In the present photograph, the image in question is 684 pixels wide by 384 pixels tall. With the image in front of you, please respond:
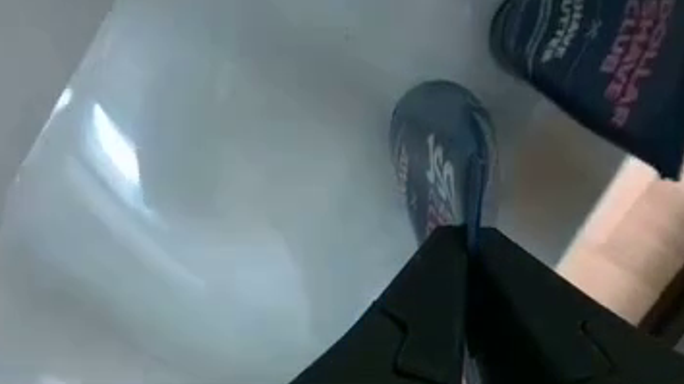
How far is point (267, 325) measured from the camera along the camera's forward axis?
20.7 centimetres

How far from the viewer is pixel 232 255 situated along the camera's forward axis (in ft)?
0.658

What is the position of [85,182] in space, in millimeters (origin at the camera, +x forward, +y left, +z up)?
(193, 74, 3)

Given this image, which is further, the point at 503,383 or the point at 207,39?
the point at 207,39

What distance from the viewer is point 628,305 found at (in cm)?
21.1

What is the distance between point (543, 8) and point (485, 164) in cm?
5.8

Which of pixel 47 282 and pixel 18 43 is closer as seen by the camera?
pixel 18 43

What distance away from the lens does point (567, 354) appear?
2.48 inches

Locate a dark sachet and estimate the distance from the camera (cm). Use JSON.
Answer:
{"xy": [634, 20], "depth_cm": 11.3}

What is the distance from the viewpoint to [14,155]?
0.185m

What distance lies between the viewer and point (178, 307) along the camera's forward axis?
0.204m

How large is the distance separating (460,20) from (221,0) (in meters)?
0.070

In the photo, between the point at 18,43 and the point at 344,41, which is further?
the point at 344,41

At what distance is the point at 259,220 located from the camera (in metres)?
0.198

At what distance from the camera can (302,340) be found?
20.9cm

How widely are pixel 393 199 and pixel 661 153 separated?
0.352 ft

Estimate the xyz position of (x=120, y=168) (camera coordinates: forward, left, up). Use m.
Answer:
(0.193, 0.064, 0.007)

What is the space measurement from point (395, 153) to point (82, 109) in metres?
0.090
